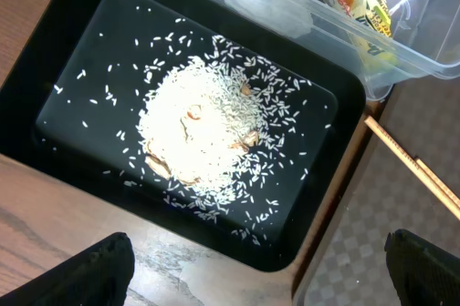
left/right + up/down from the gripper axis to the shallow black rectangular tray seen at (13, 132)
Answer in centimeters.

left 20.8 centimetres, down 3.0 centimetres

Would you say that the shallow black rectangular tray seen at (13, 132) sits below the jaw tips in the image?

no

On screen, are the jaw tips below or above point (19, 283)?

above

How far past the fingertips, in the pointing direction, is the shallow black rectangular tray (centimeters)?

~15.7 centimetres

